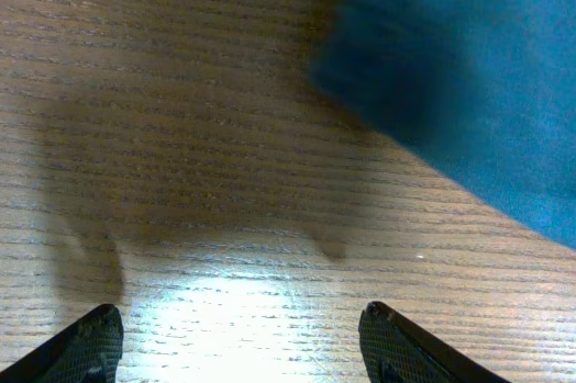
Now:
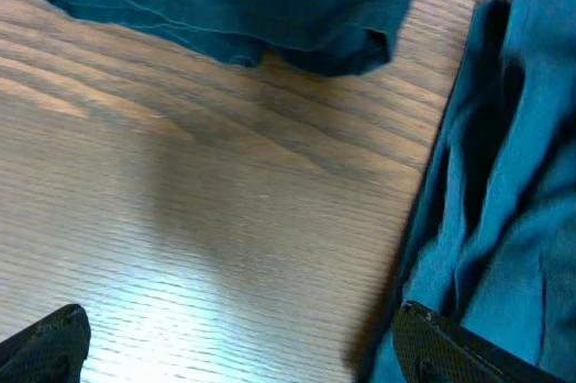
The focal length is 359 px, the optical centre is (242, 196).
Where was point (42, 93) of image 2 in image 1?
out of view
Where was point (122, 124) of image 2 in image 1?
out of view
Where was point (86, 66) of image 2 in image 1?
out of view
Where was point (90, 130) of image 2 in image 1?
out of view
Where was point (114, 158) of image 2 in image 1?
out of view
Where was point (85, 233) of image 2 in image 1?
out of view
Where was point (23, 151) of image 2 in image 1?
out of view
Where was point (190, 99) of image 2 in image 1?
out of view
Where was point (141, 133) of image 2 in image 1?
out of view
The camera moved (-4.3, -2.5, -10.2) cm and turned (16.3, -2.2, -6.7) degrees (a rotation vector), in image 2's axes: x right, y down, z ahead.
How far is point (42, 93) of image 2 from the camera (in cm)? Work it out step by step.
In image 1: out of view, so can't triangulate
Depth ≈ 19.4 cm
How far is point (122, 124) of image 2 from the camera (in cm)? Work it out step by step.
In image 1: out of view, so can't triangulate
Depth ≈ 19.7 cm
